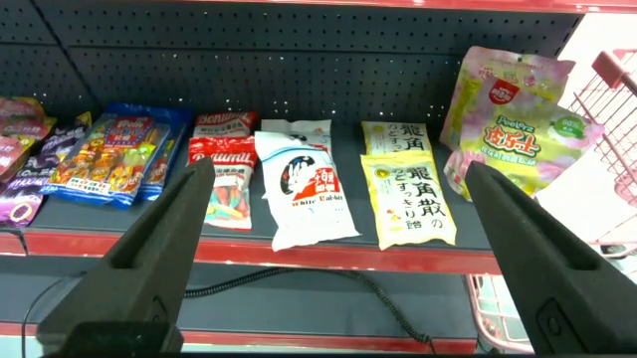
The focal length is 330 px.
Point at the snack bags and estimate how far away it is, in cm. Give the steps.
Position in the image: (304, 184)
Edge pixels: (295, 139), (315, 243)
Apparent span = sqrt((315 - 295)^2 + (243 - 139)^2) = 106 px
Physical span ≈ 16.2 cm
Depth = focal length * physical span / apparent span = 330 * 16.2 / 106 = 50.4 cm
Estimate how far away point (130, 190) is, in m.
0.484
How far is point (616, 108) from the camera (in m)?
0.459
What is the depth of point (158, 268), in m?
0.082
